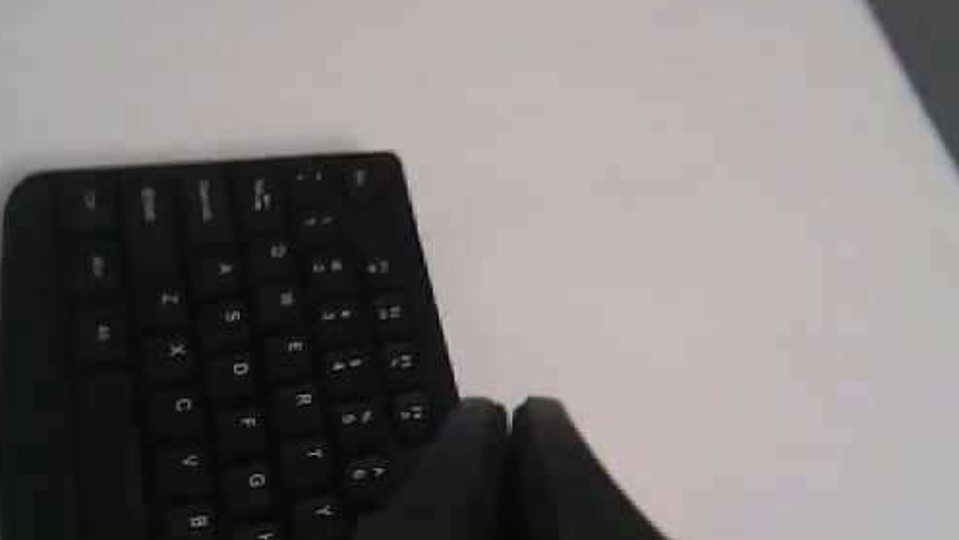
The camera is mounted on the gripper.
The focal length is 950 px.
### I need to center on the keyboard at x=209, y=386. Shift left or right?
Left

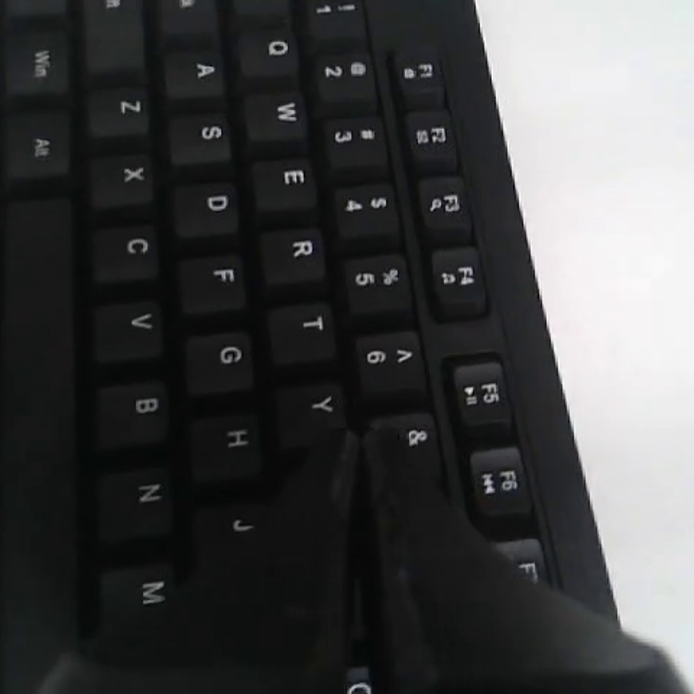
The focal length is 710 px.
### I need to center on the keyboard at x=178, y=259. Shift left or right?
Left

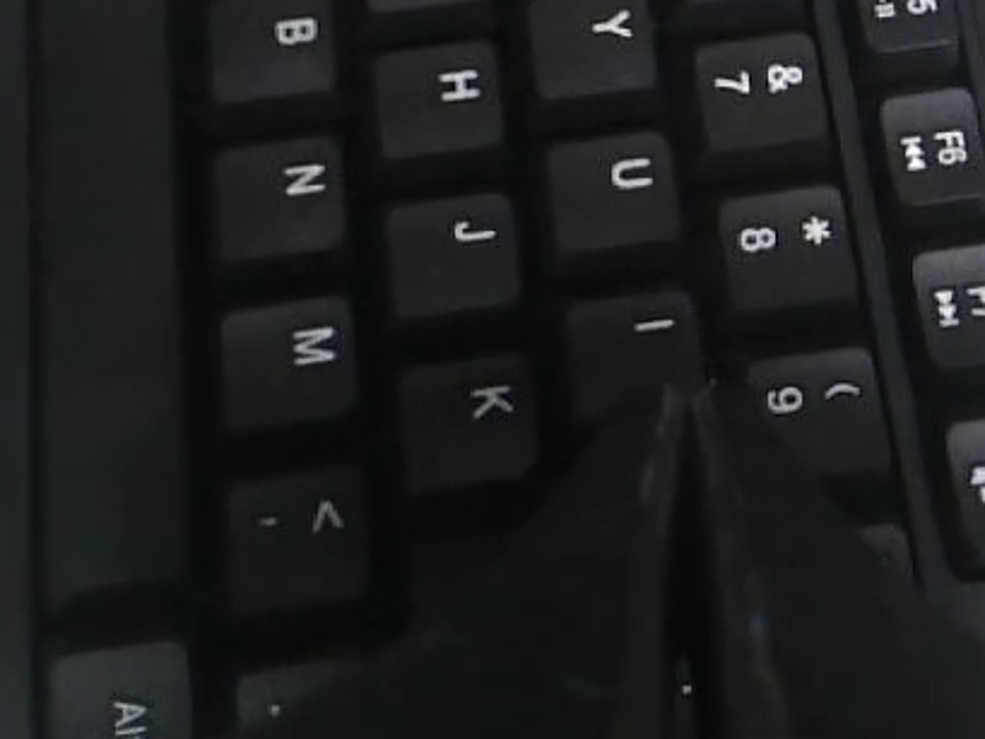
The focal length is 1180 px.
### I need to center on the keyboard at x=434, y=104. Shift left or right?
Left

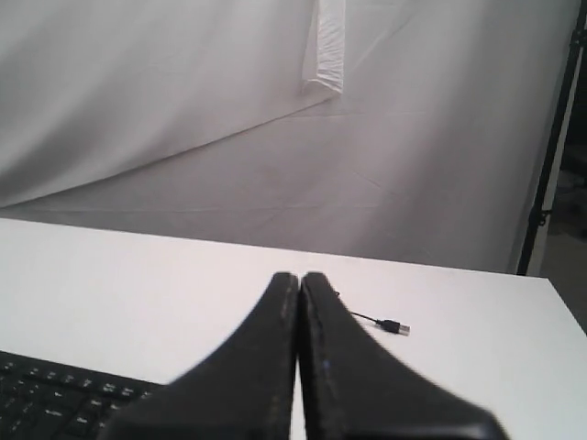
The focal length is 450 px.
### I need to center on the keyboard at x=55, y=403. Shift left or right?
Left

